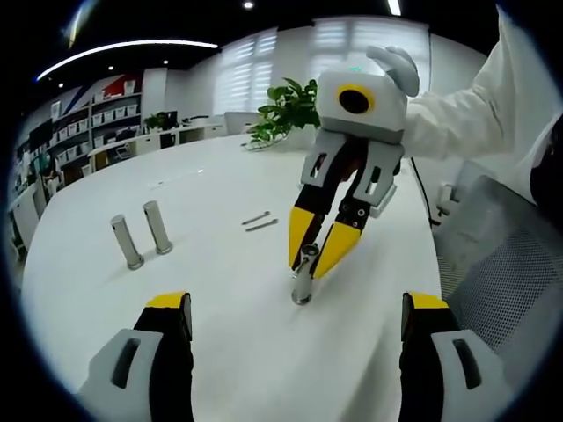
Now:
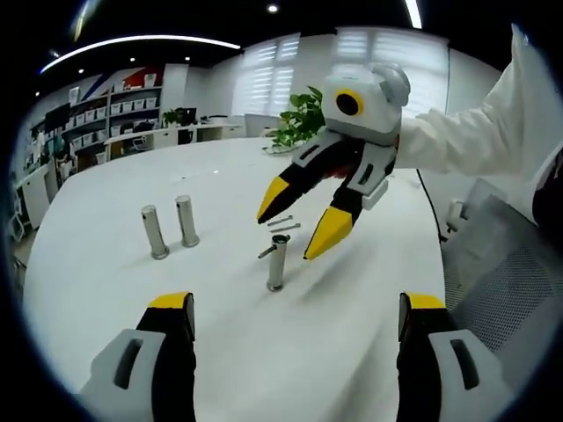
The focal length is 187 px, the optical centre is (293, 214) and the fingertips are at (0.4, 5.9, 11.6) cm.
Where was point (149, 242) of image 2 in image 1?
[123, 252]
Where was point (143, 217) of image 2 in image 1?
[113, 228]
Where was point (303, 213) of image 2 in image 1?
[281, 208]
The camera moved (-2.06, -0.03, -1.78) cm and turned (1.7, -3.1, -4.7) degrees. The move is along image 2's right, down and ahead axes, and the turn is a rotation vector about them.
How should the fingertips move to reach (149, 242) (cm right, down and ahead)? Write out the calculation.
Match in image 1: (123, 252)
Lens distortion: too large to triangulate
Estimated depth ≈ 17.2 cm
Right of the camera ≈ -17.1 cm
Down from the camera ≈ 3.3 cm
Offset = (right, down, depth) - fingertips = (-17.1, 3.3, 17.2) - (0.4, 5.9, 11.6) = (-17.5, -2.6, 5.6) cm
Is that point where the fingertips would close? no
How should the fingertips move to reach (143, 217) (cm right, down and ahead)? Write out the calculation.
Match in image 1: (113, 228)
Lens distortion: too large to triangulate
Estimated depth ≈ 15.6 cm
Right of the camera ≈ -16.4 cm
Down from the camera ≈ 0.4 cm
Offset = (right, down, depth) - fingertips = (-16.4, 0.4, 15.6) - (0.4, 5.9, 11.6) = (-16.8, -5.5, 4.0) cm
Is that point where the fingertips would close? no
